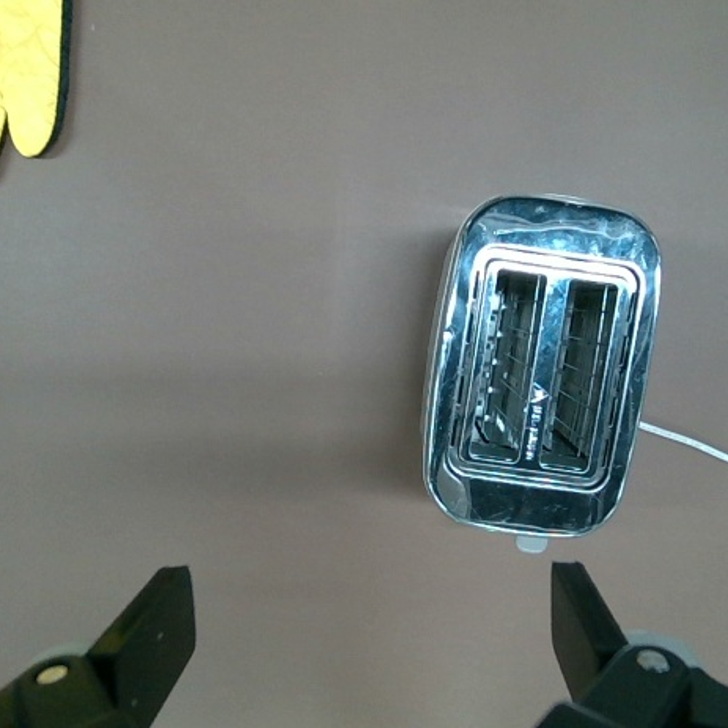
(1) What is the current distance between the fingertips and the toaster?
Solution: Roughly 297 mm.
